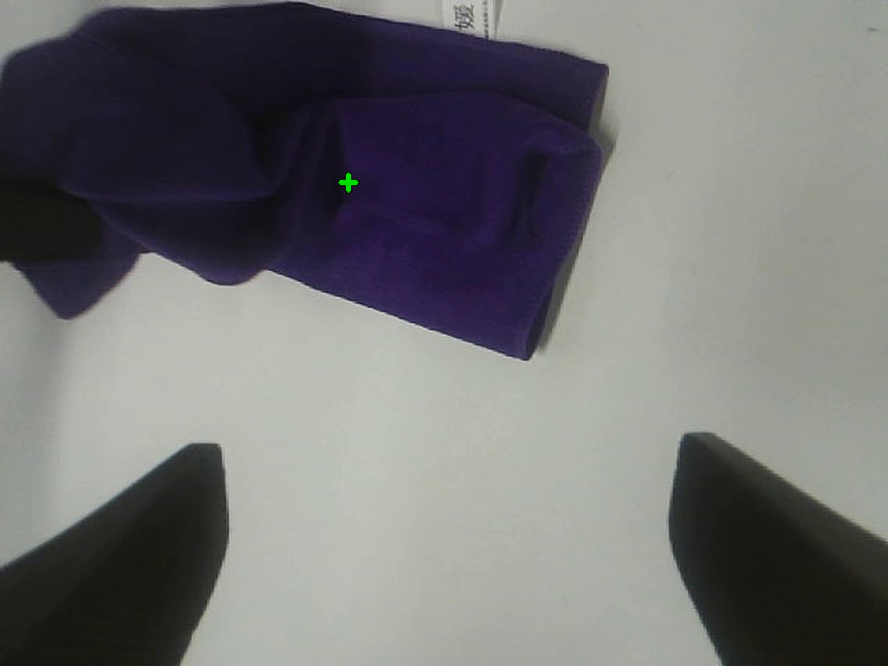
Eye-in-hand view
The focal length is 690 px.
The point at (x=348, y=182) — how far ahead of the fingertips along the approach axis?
0.218 m.
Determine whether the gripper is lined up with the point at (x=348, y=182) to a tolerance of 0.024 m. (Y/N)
N.
